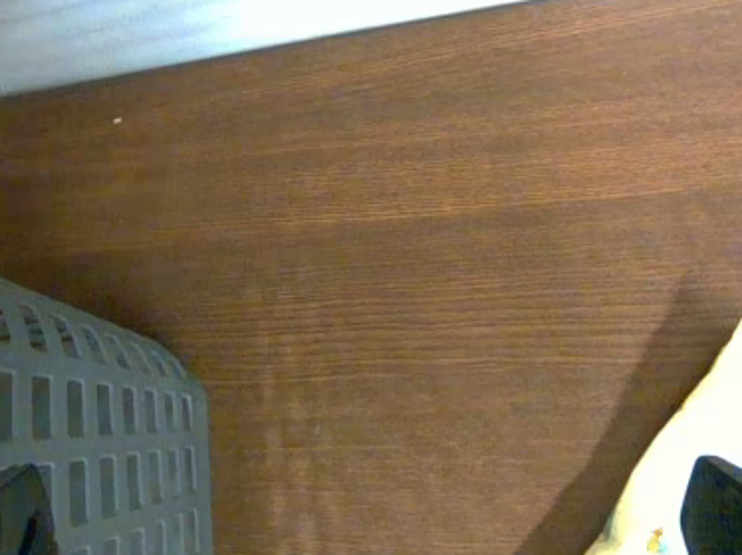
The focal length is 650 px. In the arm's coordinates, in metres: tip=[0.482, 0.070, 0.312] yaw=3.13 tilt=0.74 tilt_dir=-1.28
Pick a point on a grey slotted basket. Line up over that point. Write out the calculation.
Grey slotted basket: at (40, 387)
Where the gripper would land: (503, 446)
Error right in the picture ≈ -0.189 m
Error up in the picture ≈ 0.026 m
Picture right, in the arm's axes = (cos(yaw), sin(yaw)) = (cos(3.13), sin(3.13)) = (-1.000, 0.012)
Picture up, in the arm's axes = (-sin(yaw), cos(yaw)) = (-0.012, -1.000)
Move = error right × picture right + error up × picture up = -0.189 × (-1.000, 0.012) + 0.026 × (-0.012, -1.000) = (0.189, -0.028) m
Goal = tip + move = (0.482, 0.070) + (0.189, -0.028) = (0.671, 0.042) m
Distance to move = √(0.189² + (-0.028)²) = 0.191 m
Lined up before moving (within 0.02 m)? 0.191 ≥ 0.02, so no
